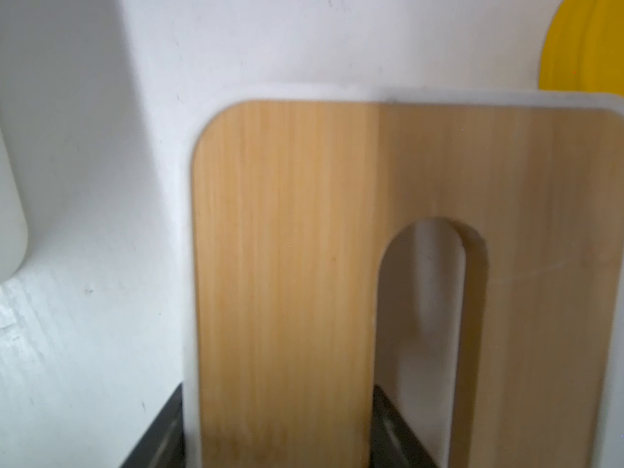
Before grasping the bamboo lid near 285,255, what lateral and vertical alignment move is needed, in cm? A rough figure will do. right 0 and up 5
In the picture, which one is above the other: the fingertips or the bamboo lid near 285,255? the bamboo lid near 285,255
